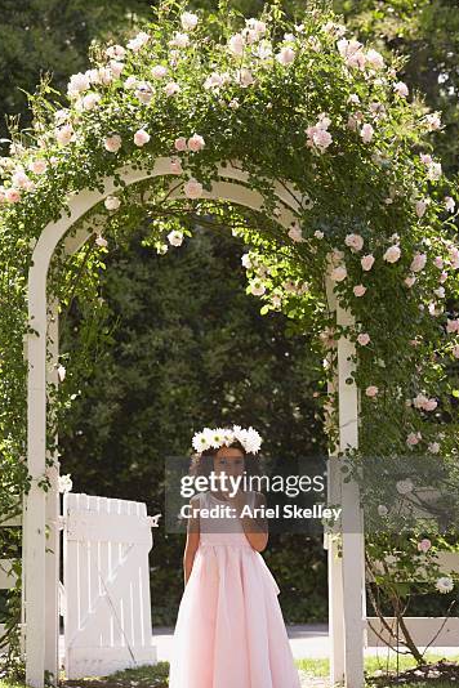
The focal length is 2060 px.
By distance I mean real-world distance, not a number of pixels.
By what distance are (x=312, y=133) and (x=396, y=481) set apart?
1823 mm

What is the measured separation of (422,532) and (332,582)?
958mm

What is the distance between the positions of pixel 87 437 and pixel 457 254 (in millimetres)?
8582

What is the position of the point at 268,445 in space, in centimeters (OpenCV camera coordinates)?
(37, 96, 1954)

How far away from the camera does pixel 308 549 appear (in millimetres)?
19253

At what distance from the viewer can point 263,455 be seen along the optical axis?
63.6 ft

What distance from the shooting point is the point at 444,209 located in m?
11.0

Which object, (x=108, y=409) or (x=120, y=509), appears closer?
(x=120, y=509)

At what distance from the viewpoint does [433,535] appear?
10.9 meters

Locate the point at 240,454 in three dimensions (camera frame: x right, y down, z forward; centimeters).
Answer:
(5, 48, 899)

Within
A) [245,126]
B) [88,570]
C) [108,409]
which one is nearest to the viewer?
[245,126]

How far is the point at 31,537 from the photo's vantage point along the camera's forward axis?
1040 cm

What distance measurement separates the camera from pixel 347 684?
10253 millimetres

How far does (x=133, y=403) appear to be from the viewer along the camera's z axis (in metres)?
19.0

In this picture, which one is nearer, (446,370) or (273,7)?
(273,7)

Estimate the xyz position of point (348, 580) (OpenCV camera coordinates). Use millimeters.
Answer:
(593, 1177, 10220)

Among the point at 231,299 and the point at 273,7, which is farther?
the point at 231,299

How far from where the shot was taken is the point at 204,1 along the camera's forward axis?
22.5 metres

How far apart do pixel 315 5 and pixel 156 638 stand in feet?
24.1

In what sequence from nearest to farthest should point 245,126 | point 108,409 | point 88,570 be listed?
point 245,126 < point 88,570 < point 108,409

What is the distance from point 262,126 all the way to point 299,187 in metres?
0.36

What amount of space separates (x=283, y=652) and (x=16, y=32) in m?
12.1

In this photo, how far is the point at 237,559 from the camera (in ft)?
29.2
